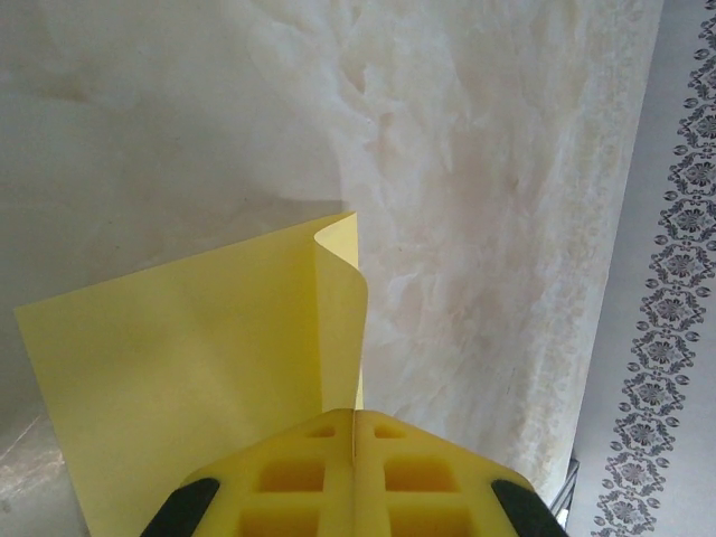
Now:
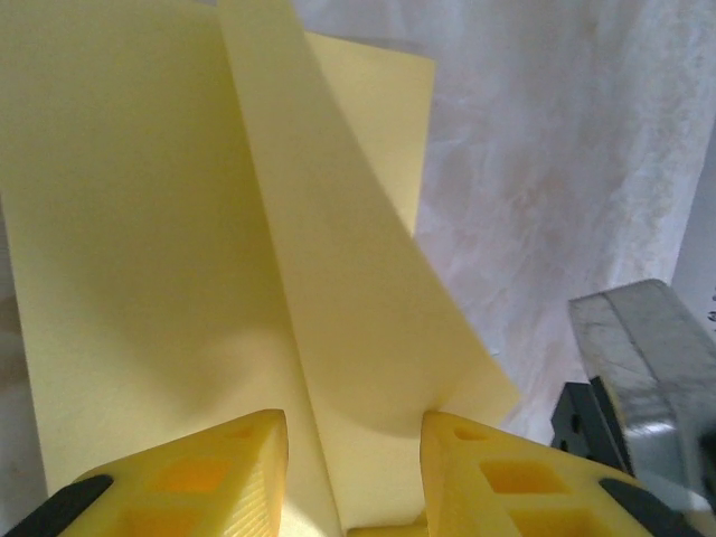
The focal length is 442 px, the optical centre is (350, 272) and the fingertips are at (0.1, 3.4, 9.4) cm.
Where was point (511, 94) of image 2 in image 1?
[454, 237]
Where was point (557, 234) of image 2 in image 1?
[488, 339]
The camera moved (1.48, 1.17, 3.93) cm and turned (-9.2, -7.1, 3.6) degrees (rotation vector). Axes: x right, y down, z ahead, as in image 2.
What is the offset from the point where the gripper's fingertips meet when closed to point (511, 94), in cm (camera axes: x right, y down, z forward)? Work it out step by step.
Match in image 1: (454, 237)
Lens distortion: small
With the camera's turn undone = (454, 237) rotated by (9.2, 7.1, -3.6) degrees = (513, 152)
Parallax in y = 152 − 94 = 58 px
Pixels from centre = 152 − 272 = -120 px
Depth = (focal length × move down − pixels from centre × move ahead) / parallax = (442 × 1.17 − (-120) × 3.93) / 58 = (517.14 − (-471.6)) / 58 = 988.74 / 58 = 17.0 cm
Right of the camera = (x − centre x) × depth / focal length = (511 − 350) × 17.0 / 442 = 6.2 cm
Down from the camera = (y − centre y) × depth / focal length = (94 − 272) × 17.0 / 442 = -6.8 cm
Offset = (right, down, depth) − fingertips = (6.2, -6.8, 17.0) − (0.1, 3.4, 9.4) = (6.1, -10.2, 7.6) cm
Between the fingers? no
